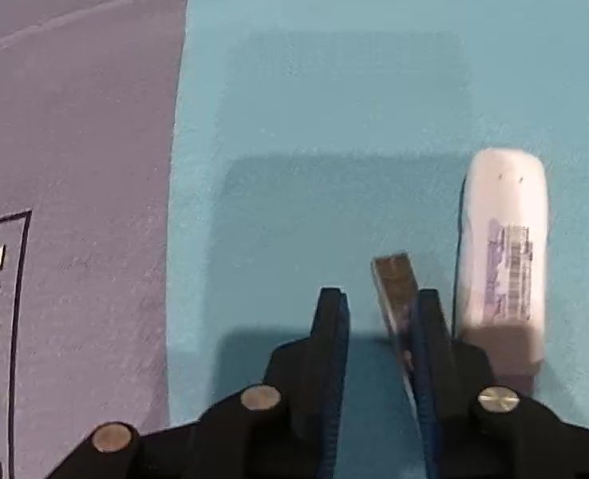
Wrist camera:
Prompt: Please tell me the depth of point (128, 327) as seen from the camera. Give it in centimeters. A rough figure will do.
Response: 15 cm

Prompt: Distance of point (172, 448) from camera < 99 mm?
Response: Yes

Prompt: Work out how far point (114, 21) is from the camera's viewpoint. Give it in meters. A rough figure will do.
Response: 0.21 m

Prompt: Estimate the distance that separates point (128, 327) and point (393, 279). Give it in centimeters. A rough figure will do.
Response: 8 cm

